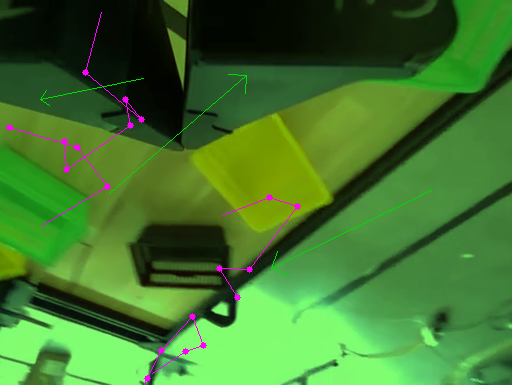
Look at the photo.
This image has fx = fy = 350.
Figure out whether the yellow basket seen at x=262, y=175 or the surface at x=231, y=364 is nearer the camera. The yellow basket seen at x=262, y=175.
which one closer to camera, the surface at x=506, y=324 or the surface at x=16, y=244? The surface at x=16, y=244.
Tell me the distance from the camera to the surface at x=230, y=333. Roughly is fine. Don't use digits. Eight feet.
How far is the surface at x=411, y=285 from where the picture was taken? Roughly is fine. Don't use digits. Seven feet.
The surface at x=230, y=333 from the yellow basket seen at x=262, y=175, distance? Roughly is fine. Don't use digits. Seven feet.
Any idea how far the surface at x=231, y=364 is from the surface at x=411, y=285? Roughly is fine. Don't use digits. Five feet.
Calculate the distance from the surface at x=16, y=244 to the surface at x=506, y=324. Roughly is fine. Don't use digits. Nine feet.
